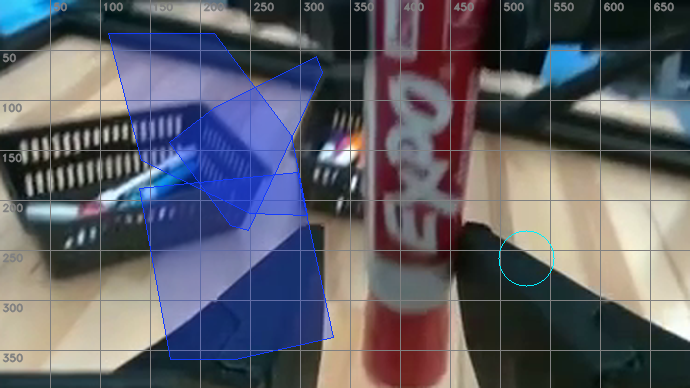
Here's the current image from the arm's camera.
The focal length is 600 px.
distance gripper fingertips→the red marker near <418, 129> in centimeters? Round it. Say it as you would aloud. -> three centimetres
